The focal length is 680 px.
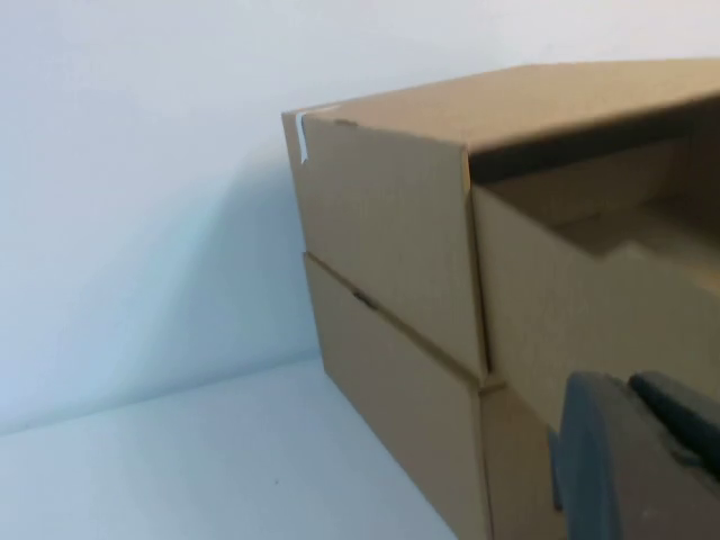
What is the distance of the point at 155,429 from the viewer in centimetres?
72.0

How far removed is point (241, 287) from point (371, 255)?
28.3 cm

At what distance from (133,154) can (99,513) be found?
1.095 ft

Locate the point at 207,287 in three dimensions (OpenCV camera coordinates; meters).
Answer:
(-0.169, 0.012, 0.745)

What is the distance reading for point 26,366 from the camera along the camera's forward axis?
2.394ft

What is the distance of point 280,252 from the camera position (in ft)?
2.46

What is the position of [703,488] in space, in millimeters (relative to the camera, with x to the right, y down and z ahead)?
(40, 25, 80)

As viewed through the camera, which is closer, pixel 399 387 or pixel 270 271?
pixel 399 387

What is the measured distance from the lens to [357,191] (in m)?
0.50

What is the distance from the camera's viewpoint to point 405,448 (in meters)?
0.55

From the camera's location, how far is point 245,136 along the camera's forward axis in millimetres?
690

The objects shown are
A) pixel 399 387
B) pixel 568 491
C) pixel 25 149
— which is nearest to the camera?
pixel 568 491

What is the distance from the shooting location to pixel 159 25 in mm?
638

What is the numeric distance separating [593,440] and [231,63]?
632mm

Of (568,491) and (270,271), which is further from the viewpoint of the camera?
(270,271)

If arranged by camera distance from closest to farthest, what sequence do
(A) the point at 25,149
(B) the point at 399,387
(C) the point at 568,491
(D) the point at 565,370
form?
(C) the point at 568,491, (D) the point at 565,370, (B) the point at 399,387, (A) the point at 25,149

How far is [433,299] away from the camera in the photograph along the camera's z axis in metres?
0.43

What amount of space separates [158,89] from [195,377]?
31.7 centimetres

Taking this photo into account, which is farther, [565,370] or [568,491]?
[565,370]

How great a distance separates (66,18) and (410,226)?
405 millimetres

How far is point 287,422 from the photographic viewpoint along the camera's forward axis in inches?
26.92

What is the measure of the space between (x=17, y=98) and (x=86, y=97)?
2.34 inches

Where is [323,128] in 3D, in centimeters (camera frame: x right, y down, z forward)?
(-3.0, -11.5, 53.1)
